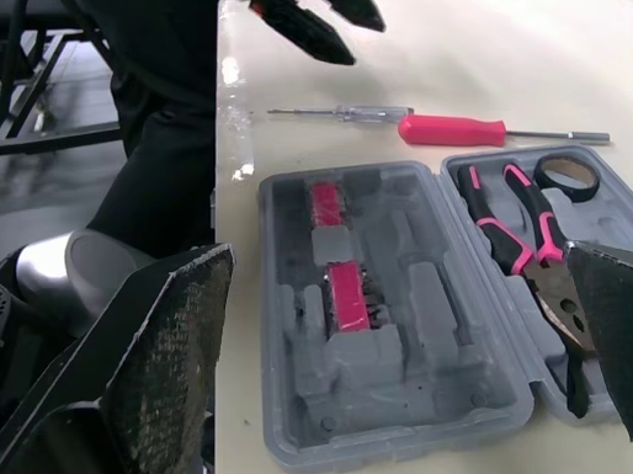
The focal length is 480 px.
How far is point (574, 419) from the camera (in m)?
0.208
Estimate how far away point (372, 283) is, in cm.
26.8
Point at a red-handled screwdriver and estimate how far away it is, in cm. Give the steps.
Position in the image: (420, 129)
Endpoints: (398, 128), (608, 141)
Span in the image = √((608 − 398)² + (141 − 128)²) = 210 px
True span ≈ 16.7 cm
Distance from the camera = focal length × true span / span in the image = 480 × 16.7 / 210 = 38.2 cm
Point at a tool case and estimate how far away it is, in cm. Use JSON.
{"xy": [456, 365], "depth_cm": 23.2}
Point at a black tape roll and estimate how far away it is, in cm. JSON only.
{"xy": [563, 172], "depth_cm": 33.6}
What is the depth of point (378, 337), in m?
0.240
